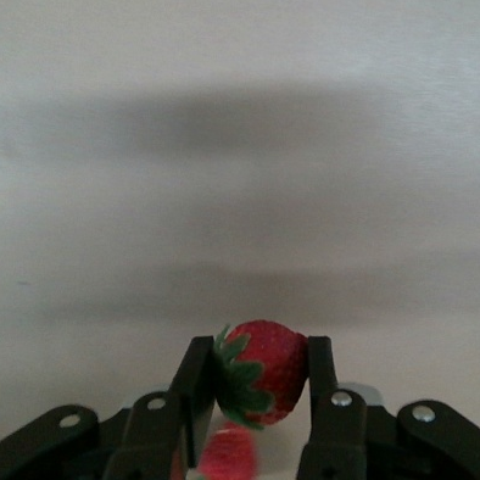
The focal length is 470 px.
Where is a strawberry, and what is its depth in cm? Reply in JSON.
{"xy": [262, 357], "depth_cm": 14.1}
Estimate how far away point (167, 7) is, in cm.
21.2
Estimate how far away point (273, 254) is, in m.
0.227
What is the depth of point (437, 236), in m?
0.218
